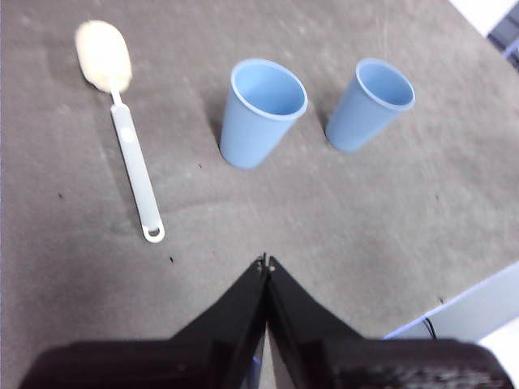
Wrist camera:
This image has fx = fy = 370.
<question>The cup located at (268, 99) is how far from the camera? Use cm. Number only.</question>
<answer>43.2</answer>
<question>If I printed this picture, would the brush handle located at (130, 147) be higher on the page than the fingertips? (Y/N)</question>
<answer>Y</answer>
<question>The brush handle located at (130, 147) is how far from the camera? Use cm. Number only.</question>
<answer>38.7</answer>
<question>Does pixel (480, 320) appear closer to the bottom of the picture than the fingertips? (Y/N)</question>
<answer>Y</answer>
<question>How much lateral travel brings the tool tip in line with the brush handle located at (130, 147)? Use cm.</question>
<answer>left 14.1</answer>
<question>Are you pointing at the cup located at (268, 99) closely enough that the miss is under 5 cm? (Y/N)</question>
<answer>Y</answer>
